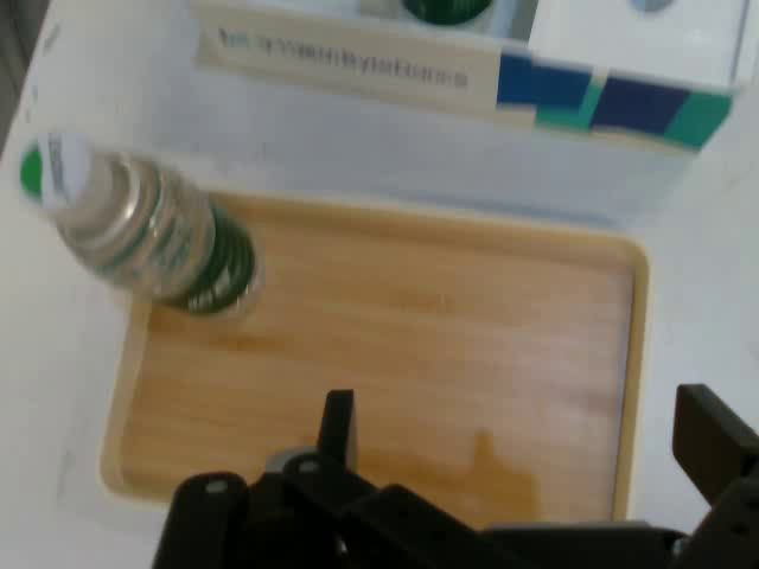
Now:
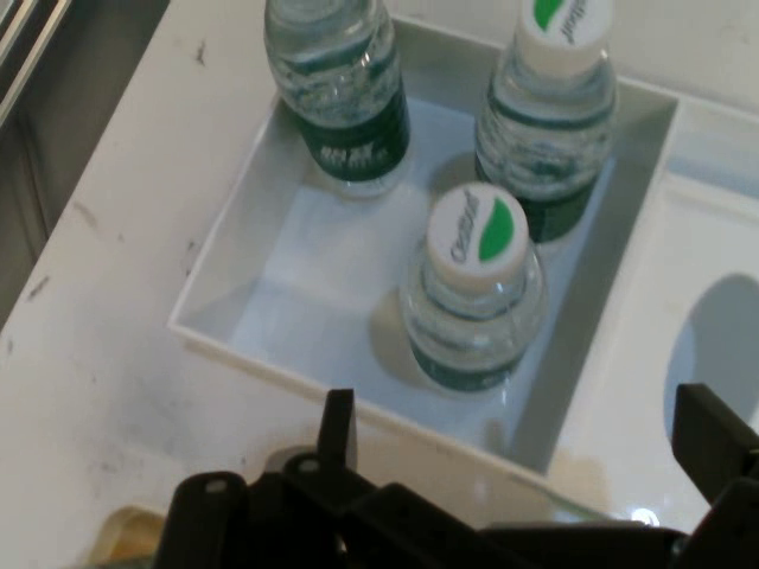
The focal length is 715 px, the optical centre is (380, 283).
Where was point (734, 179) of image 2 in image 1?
out of view
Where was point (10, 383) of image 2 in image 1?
[42, 124]
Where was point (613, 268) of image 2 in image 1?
out of view
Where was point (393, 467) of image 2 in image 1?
[397, 130]
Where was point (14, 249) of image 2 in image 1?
[6, 97]
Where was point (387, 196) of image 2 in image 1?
out of view
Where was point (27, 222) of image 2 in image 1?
[14, 69]
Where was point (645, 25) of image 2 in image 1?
out of view
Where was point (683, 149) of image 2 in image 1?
out of view
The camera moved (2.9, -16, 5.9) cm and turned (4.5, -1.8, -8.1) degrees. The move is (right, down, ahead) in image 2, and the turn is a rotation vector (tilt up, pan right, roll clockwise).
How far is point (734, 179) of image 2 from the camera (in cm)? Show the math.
In image 1: out of view, so can't triangulate
Depth: about 41.0 cm
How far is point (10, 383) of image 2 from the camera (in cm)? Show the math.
In image 1: (42, 124)
Lens distortion: small
Corrected for the turn = (42, 124) rotated by (-4.5, 1.8, 8.1) degrees = (95, 141)
Parallax in y = 141 - 383 = -242 px
Pixels from centre = 141 - 283 = -142 px
Depth = (focal length * move down - pixels from centre * move ahead) / parallax = (715 * (-16) - (-142) * 5.9) / (-242) = (-11440 - (-837.8)) / (-242) = -10602.2 / (-242) = 43.8 cm
